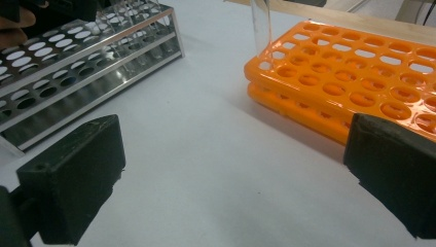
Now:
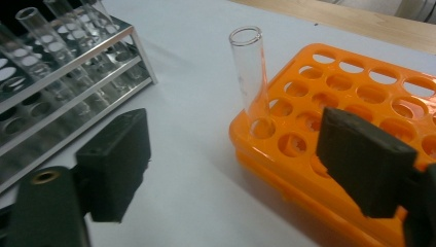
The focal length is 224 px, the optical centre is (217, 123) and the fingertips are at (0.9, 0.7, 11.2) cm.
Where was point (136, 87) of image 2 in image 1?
[167, 58]
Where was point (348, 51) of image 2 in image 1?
[327, 25]
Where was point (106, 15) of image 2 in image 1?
[154, 2]
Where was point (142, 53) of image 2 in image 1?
[177, 29]
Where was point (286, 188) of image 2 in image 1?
[283, 105]
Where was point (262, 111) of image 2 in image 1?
[267, 57]
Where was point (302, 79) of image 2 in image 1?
[295, 40]
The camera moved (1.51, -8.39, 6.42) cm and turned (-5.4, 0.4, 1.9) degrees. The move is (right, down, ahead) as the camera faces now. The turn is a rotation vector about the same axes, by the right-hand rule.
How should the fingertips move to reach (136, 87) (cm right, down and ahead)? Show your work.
Same point in image 1: (167, 58)
Lens distortion: small
Corrected for the turn = (167, 58) rotated by (5.4, -0.4, -1.9) degrees = (161, 36)
Disparity in y = 36 - 87 = -51 px
Pixels from centre = 36 - 123 = -87 px
Depth = (focal length · move down - pixels from centre · move ahead) / disparity = (224 · (-8.39) - (-87) · 6.42) / (-51) = (-1879.36 - (-558.54)) / (-51) = -1320.82 / (-51) = 25.9 cm
Right of the camera = (x - centre x) · depth / focal length = (136 - 217) · 25.9 / 224 = -9.4 cm
Down from the camera = (y - centre y) · depth / focal length = (87 - 123) · 25.9 / 224 = -4.2 cm
Offset = (right, down, depth) - fingertips = (-9.4, -4.2, 25.9) - (0.9, 0.7, 11.2) = (-10.3, -4.9, 14.7) cm
Between the fingers? no
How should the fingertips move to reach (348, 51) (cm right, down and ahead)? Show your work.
Same point in image 1: (327, 25)
Lens distortion: small
Corrected for the turn = (327, 25) rotated by (5.4, -0.4, -1.9) degrees = (327, -5)
Disparity in y = -5 - 51 = -56 px
Pixels from centre = -5 - 123 = -128 px
Depth = (focal length · move down - pixels from centre · move ahead) / disparity = (224 · (-8.39) - (-128) · 6.42) / (-56) = (-1879.36 - (-821.76)) / (-56) = -1057.6 / (-56) = 18.9 cm
Right of the camera = (x - centre x) · depth / focal length = (348 - 217) · 18.9 / 224 = 11.1 cm
Down from the camera = (y - centre y) · depth / focal length = (51 - 123) · 18.9 / 224 = -6.1 cm
Offset = (right, down, depth) - fingertips = (11.1, -6.1, 18.9) - (0.9, 0.7, 11.2) = (10.2, -6.8, 7.7) cm
Between the fingers? no
